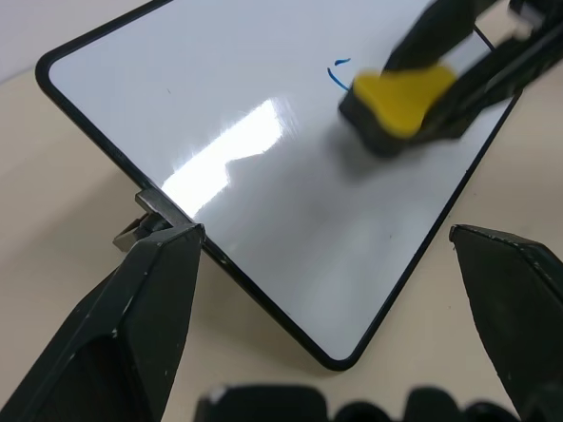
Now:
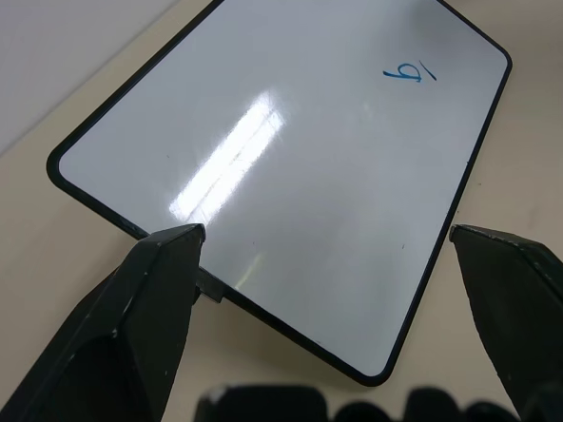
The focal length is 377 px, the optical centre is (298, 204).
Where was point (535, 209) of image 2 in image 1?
hidden
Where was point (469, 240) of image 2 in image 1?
on the gripper
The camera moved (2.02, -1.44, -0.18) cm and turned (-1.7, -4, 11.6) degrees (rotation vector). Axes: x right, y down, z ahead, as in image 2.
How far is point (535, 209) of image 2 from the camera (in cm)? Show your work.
Match in image 1: hidden, so can't triangulate
Depth ~ 22.1 cm
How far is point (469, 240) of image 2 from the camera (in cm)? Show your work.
Match in image 1: it moves with the camera, so can't triangulate
Depth ~ 9.8 cm
